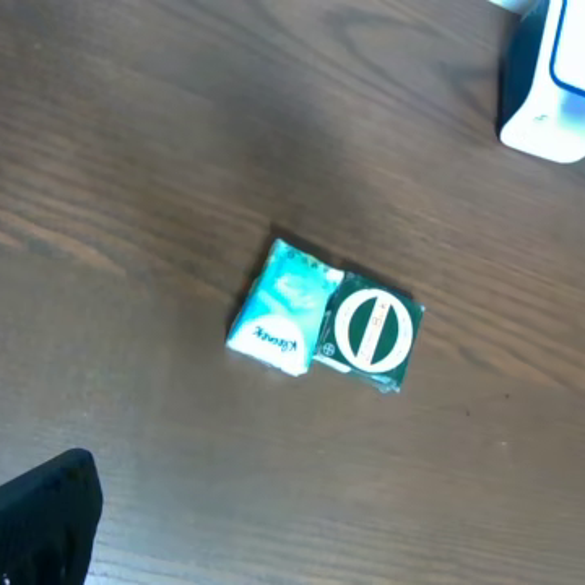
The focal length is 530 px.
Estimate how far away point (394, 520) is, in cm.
35.8
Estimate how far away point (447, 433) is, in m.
0.386
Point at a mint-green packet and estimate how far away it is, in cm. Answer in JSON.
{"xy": [275, 332], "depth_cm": 32.7}
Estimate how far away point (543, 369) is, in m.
0.428
